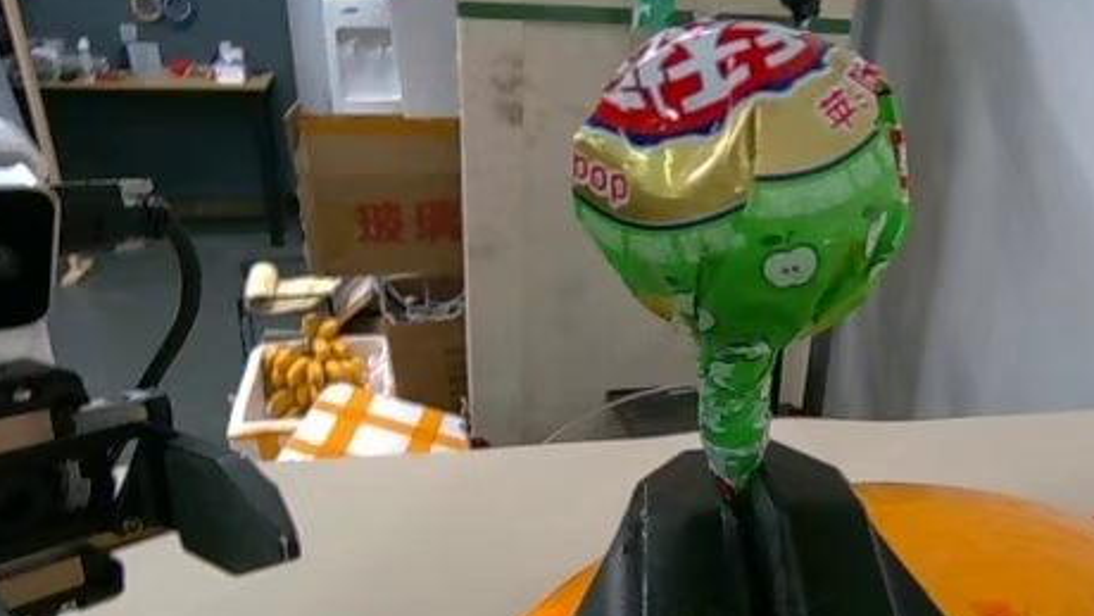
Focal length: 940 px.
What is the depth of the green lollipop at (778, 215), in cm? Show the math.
Real size ~ 2.8 cm
Opposite edges: (633, 293), (902, 150)
Apparent size = sqrt((902 - 633)**2 + (293 - 150)**2) = 305 px
Depth = focal length * real size / apparent size = 940 * 2.8 / 305 = 8.6 cm
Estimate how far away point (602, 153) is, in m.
0.09
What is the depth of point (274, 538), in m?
0.19
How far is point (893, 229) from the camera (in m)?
0.09
